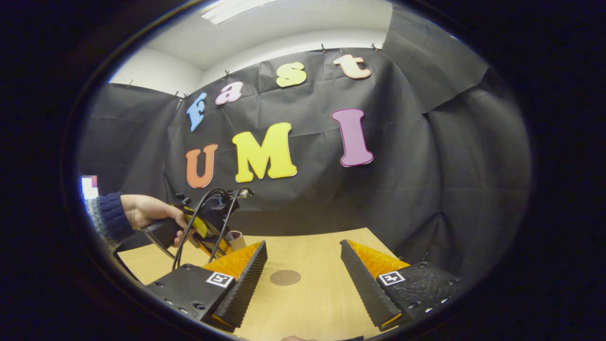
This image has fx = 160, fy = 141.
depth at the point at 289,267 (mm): 409
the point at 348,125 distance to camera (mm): 656
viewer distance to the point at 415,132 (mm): 579
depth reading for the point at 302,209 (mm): 713
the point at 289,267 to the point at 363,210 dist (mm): 440
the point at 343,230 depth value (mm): 687
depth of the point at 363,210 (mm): 658
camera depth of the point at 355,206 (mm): 666
